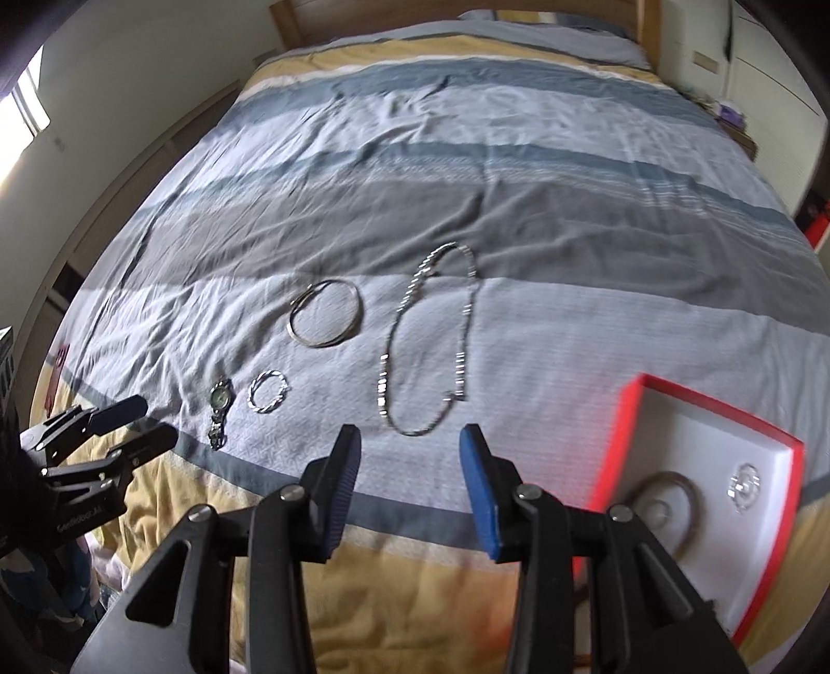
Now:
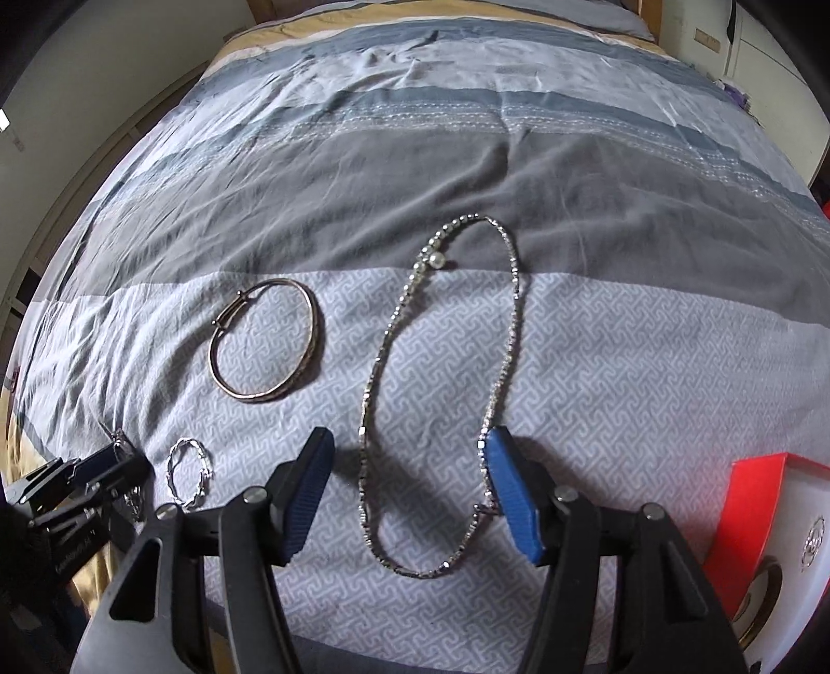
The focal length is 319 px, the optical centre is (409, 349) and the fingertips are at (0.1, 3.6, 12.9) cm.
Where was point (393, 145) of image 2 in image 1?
[408, 194]
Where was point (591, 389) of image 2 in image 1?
[512, 338]
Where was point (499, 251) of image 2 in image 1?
[466, 266]
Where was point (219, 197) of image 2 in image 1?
[285, 221]
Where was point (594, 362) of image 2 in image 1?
[514, 325]
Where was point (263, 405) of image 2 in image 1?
[326, 348]
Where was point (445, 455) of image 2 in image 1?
[429, 370]
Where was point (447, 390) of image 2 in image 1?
[431, 337]
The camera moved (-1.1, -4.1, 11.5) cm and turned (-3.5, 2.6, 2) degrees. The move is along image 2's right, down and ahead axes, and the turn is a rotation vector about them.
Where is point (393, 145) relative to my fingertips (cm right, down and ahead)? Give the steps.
In image 1: (408, 194)
Lens distortion: too large to triangulate
Estimated depth ~ 20.5 cm
Right of the camera ~ -1.2 cm
Down from the camera ~ -15.3 cm
From the fingertips = (right, down, depth) - fingertips = (-1.2, -15.3, 20.5) - (0.1, 3.6, 12.9) = (-1.3, -18.9, 7.6) cm
Would closing now pinch that exact spot? no
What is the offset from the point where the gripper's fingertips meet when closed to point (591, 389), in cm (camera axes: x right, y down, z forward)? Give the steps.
In image 1: (512, 338)
Lens distortion: too large to triangulate
Estimated depth ~ 11.7 cm
Right of the camera ~ 7.6 cm
Down from the camera ~ 1.7 cm
From the fingertips = (right, down, depth) - fingertips = (7.6, 1.7, 11.7) - (0.1, 3.6, 12.9) = (7.5, -1.9, -1.2) cm
Would closing now pinch that exact spot? no
